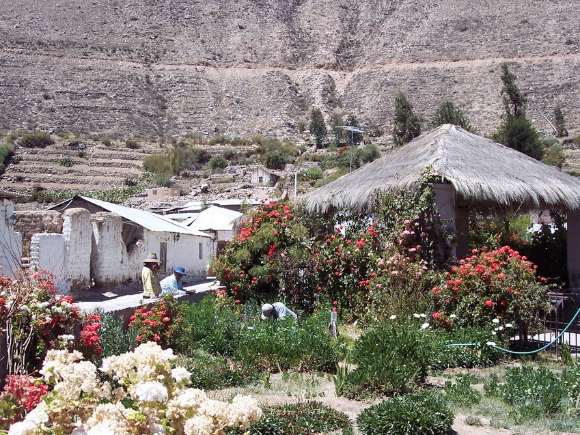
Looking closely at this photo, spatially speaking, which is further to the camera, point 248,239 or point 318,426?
point 248,239

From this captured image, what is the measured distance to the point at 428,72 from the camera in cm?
6843

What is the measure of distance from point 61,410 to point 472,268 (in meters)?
7.84

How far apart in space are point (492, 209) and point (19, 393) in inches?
545

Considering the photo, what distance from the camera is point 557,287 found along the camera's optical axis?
40.0 feet

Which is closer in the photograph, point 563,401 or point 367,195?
point 563,401

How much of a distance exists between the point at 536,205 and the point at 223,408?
443 inches

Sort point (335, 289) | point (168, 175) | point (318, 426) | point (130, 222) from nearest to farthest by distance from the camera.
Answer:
point (318, 426)
point (335, 289)
point (130, 222)
point (168, 175)

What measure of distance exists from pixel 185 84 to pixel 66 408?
70.0 meters

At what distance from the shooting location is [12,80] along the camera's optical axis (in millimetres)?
64806

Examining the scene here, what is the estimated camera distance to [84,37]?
245 feet

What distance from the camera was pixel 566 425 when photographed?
217 inches

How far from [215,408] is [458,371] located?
5997 millimetres

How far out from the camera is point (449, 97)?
209 feet

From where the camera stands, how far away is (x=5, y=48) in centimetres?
7005

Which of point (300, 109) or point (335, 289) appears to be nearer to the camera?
point (335, 289)

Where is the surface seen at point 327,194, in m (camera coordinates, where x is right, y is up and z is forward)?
(0.81, 0.50, 13.63)

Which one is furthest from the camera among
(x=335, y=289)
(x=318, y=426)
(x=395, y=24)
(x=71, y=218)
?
(x=395, y=24)

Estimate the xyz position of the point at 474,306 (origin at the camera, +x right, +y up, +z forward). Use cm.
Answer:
(272, -131, 933)

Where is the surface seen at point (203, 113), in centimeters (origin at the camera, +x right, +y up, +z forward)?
(-908, 1086, 6631)

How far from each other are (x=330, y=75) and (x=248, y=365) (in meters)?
69.3

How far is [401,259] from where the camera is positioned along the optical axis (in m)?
10.5

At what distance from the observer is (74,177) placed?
48.0 m
